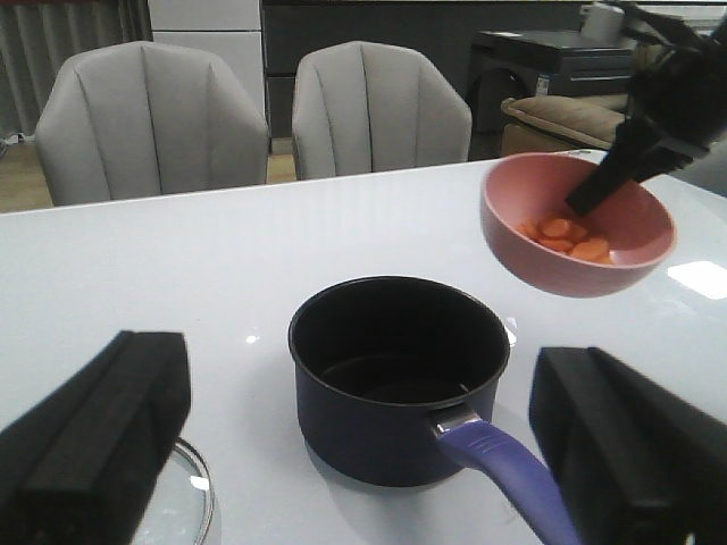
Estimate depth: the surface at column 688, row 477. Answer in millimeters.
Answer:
about 75 millimeters
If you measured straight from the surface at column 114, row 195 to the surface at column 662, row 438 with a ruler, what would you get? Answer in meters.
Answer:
about 1.334 meters
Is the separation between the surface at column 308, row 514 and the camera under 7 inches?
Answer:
no
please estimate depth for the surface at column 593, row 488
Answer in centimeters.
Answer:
about 8.5 centimeters
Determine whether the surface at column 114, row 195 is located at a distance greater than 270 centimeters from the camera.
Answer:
no
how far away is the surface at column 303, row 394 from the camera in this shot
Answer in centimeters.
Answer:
about 41.6 centimeters
